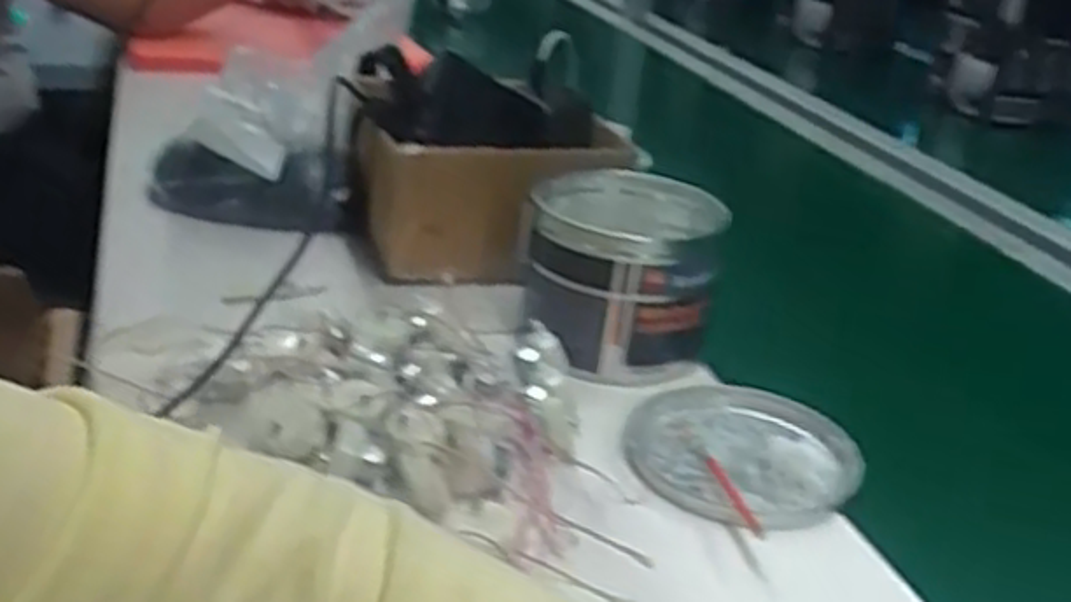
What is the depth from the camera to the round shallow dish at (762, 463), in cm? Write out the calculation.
Opposite edges: (628, 418), (854, 493)
Physical span across the view ≈ 13.9 cm
Span in the image = √((854 - 628)² + (493 - 418)²) = 238 px
Focal length ≈ 1090 px
Depth = focal length · physical span / span in the image = 1090 · 13.9 / 238 = 63.7 cm
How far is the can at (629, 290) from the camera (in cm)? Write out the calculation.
Opposite edges: (627, 169), (627, 385)
Physical span across the view ≈ 14.6 cm
Span in the image = 385 - 169 = 216 px
Depth = focal length · physical span / span in the image = 1090 · 14.6 / 216 = 73.7 cm
